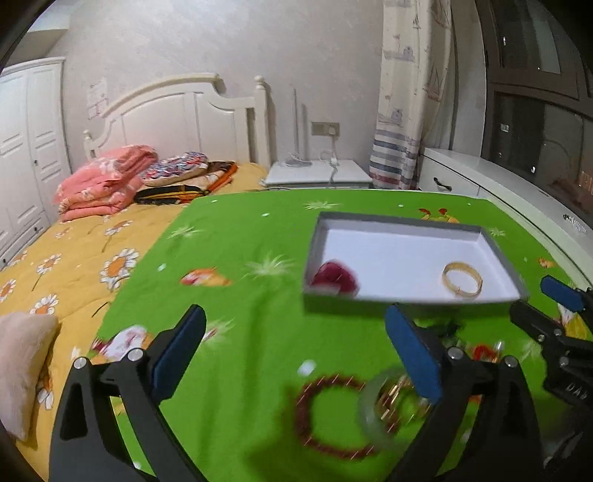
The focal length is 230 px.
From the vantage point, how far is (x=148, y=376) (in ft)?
0.190

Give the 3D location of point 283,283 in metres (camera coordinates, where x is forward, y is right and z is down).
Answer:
(0.266, -0.014, 0.046)

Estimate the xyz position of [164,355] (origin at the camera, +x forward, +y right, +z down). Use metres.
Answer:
(0.069, -0.050, 0.042)

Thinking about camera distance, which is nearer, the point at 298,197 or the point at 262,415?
the point at 262,415

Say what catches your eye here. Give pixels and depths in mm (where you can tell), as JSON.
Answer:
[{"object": "dark red fabric flower ornament", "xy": [335, 277], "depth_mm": 235}, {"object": "white nightstand", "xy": [318, 174], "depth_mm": 1139}, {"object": "white floor", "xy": [401, 263], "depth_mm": 283}, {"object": "dark red beaded bracelet", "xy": [325, 415]}, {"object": "plain gold bangle", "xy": [461, 277]}, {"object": "green cartoon-print cloth", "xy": [237, 356], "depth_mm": 187}]

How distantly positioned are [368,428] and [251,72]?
60.18 inches

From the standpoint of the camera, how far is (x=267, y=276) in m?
0.277

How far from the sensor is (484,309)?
18.1cm

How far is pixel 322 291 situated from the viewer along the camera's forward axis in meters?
0.206

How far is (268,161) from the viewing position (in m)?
1.362

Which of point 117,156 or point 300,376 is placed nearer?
point 300,376

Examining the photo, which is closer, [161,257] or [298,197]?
[161,257]

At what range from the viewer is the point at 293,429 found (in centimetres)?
13.0

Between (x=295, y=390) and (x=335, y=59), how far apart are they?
1511mm

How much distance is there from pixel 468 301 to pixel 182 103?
5.261 feet

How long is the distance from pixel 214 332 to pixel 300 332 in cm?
8.7

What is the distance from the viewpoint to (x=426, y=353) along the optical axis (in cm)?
6.9

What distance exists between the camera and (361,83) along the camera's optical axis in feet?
3.623
